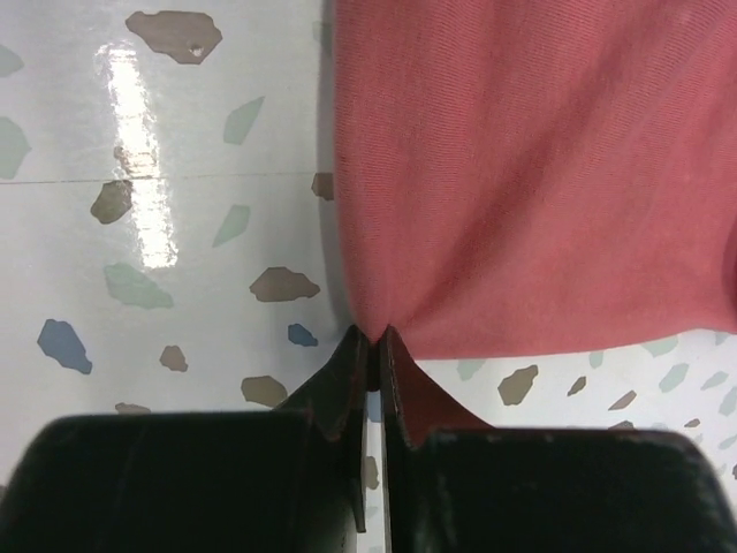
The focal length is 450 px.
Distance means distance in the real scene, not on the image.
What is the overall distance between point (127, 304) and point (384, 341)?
76 mm

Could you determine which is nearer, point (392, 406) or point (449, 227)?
point (392, 406)

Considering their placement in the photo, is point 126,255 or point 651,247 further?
point 651,247

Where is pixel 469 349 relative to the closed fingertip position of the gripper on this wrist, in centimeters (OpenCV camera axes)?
(3.4, 0.6, 1.3)

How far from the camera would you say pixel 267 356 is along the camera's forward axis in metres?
0.15

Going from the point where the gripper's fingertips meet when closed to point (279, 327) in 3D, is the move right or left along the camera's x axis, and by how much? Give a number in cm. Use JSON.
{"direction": "left", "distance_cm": 3.0}

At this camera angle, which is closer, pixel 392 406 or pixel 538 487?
pixel 538 487

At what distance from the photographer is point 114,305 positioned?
0.431ft

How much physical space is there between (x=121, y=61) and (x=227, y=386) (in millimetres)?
98

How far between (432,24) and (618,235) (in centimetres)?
9.5

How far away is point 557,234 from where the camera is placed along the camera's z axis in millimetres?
149

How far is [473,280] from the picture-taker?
5.84 inches

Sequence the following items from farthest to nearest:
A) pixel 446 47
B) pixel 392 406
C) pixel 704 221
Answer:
pixel 704 221 → pixel 446 47 → pixel 392 406

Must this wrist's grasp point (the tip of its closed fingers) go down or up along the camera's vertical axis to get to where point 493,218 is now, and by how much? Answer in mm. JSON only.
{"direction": "up", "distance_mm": 39}

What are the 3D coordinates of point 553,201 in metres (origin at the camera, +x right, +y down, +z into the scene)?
(0.055, -0.026, 0.142)

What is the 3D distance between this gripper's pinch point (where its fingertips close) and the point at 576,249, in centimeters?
7.5

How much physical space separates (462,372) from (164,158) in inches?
4.80

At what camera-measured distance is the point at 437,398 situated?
3.44 inches

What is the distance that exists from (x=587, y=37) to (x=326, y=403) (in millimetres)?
120

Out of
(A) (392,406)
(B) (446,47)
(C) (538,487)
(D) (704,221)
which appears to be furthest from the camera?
(D) (704,221)

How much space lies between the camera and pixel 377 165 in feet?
0.41

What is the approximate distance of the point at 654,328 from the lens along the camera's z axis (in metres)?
0.18

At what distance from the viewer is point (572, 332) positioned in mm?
170

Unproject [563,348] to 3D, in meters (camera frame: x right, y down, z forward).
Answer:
(0.071, 0.025, 0.173)

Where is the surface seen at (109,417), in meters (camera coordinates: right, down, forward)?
(-0.020, 0.010, 0.034)

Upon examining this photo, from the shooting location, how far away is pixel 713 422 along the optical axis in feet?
0.71

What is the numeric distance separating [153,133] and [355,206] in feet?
0.18
